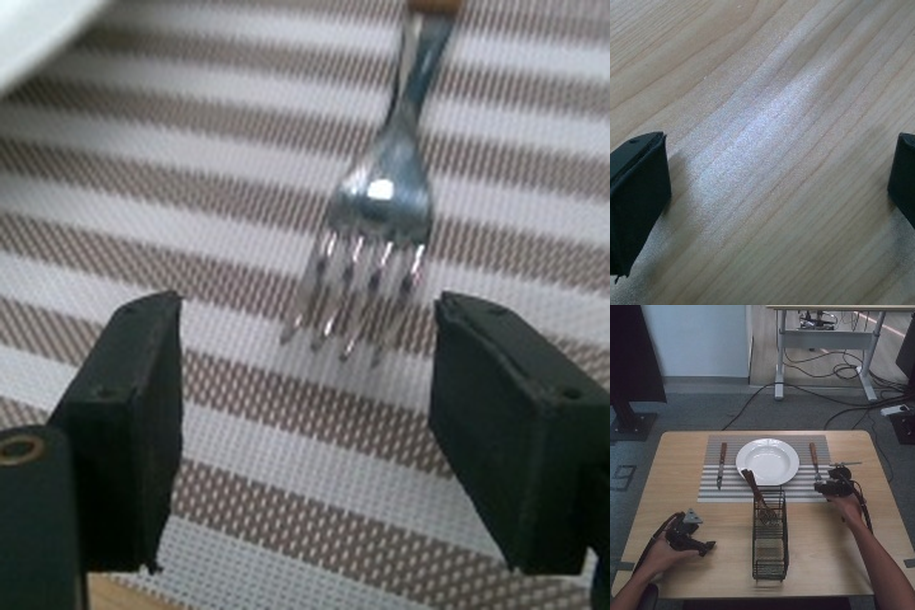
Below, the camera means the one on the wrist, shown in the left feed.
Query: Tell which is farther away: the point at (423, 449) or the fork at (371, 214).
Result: the fork at (371, 214)
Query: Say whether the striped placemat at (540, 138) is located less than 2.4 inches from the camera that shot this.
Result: no
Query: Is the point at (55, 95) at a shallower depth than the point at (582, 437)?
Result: no
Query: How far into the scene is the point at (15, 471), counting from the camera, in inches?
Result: 2.4 inches
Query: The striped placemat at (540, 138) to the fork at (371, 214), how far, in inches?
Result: 1.8 inches
